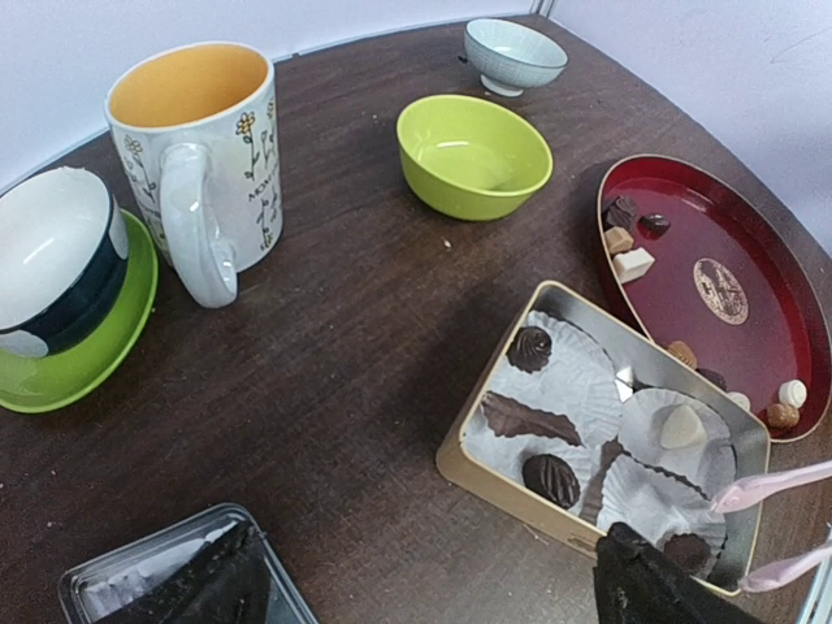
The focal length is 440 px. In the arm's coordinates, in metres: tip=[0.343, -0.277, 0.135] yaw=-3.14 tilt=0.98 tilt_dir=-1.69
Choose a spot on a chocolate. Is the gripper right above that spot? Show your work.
Chocolate: pixel (550, 477)
Going straight down, the gripper lands at: (386, 558)
Gap right in the image ≈ 0.083 m
Gap up in the image ≈ 0.041 m
Image right, in the arm's axes = (cos(yaw), sin(yaw)) = (cos(-3.14), sin(-3.14)) = (-1.000, -0.002)
Image up, in the arm's axes = (-sin(yaw), cos(yaw)) = (0.002, -1.000)
Move = gap right × image right + gap up × image up = 0.083 × (-1.000, -0.002) + 0.041 × (0.002, -1.000) = (-0.083, -0.041) m
Goal = tip + move = (0.343, -0.277) + (-0.083, -0.041) = (0.260, -0.318) m
Distance to move = √((-0.083)² + (-0.041)²) = 0.093 m
Lined up (within 0.02 m)? 0.093 ≥ 0.02, so no
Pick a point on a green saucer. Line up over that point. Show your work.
Green saucer: pixel (61, 377)
Going straight down, the gripper lands at: (386, 558)
Gap right in the image ≈ -0.202 m
Gap up in the image ≈ 0.070 m
Image right, in the arm's axes = (cos(yaw), sin(yaw)) = (cos(-3.14), sin(-3.14)) = (-1.000, -0.002)
Image up, in the arm's axes = (-sin(yaw), cos(yaw)) = (0.002, -1.000)
Move = gap right × image right + gap up × image up = -0.202 × (-1.000, -0.002) + 0.070 × (0.002, -1.000) = (0.202, -0.070) m
Goal = tip + move = (0.343, -0.277) + (0.202, -0.070) = (0.545, -0.347) m
Distance to move = √(0.202² + (-0.070)²) = 0.214 m
Lined up already (within 0.02 m)? 0.214 ≥ 0.02, so no
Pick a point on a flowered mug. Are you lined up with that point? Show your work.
Flowered mug: pixel (172, 156)
Going straight down, the gripper lands at: (386, 558)
Gap right in the image ≈ -0.110 m
Gap up in the image ≈ 0.135 m
Image right, in the arm's axes = (cos(yaw), sin(yaw)) = (cos(-3.14), sin(-3.14)) = (-1.000, -0.002)
Image up, in the arm's axes = (-sin(yaw), cos(yaw)) = (0.002, -1.000)
Move = gap right × image right + gap up × image up = -0.110 × (-1.000, -0.002) + 0.135 × (0.002, -1.000) = (0.110, -0.135) m
Goal = tip + move = (0.343, -0.277) + (0.110, -0.135) = (0.453, -0.412) m
Distance to move = √(0.110² + (-0.135)²) = 0.174 m
Lined up (within 0.02 m)? 0.174 ≥ 0.02, so no
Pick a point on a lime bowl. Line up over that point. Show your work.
Lime bowl: pixel (475, 159)
Going straight down, the gripper lands at: (386, 558)
Gap right in the image ≈ 0.052 m
Gap up in the image ≈ 0.284 m
Image right, in the arm's axes = (cos(yaw), sin(yaw)) = (cos(-3.14), sin(-3.14)) = (-1.000, -0.002)
Image up, in the arm's axes = (-sin(yaw), cos(yaw)) = (0.002, -1.000)
Move = gap right × image right + gap up × image up = 0.052 × (-1.000, -0.002) + 0.284 × (0.002, -1.000) = (-0.051, -0.284) m
Goal = tip + move = (0.343, -0.277) + (-0.051, -0.284) = (0.292, -0.561) m
Distance to move = √((-0.051)² + (-0.284)²) = 0.289 m
Lined up already (within 0.02 m)? 0.289 ≥ 0.02, so no
